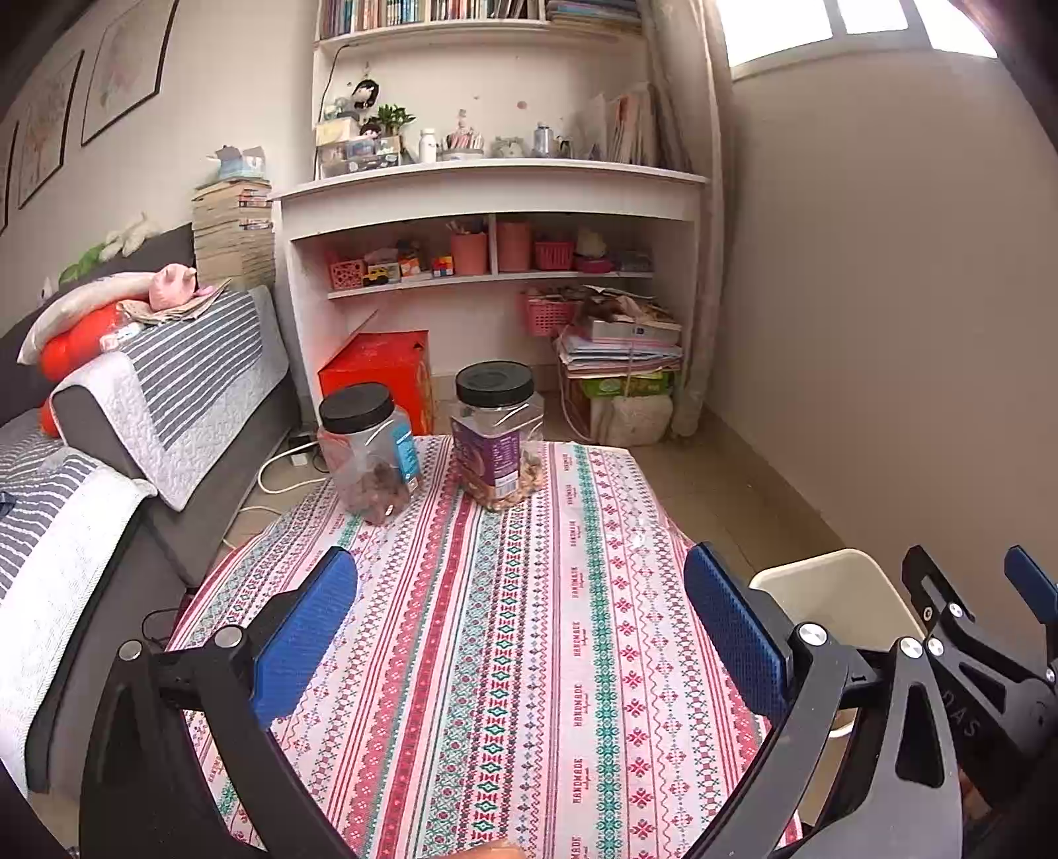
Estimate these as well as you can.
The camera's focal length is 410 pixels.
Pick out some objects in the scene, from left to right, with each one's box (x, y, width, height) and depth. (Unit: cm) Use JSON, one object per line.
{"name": "striped tablecloth", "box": [171, 437, 595, 422], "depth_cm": 32.1}
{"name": "stack of books", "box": [192, 179, 83, 109], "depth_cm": 77.5}
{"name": "clear plastic jar", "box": [317, 382, 104, 143], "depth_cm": 44.2}
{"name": "red cardboard box", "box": [318, 331, 116, 104], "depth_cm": 99.5}
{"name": "pink plastic basket", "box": [329, 259, 38, 32], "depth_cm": 103.7}
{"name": "clear plastic jar", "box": [451, 361, 94, 150], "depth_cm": 46.0}
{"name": "pink plastic basket", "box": [522, 294, 57, 43], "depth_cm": 116.8}
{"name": "pink plastic basket", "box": [534, 241, 41, 29], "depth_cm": 110.5}

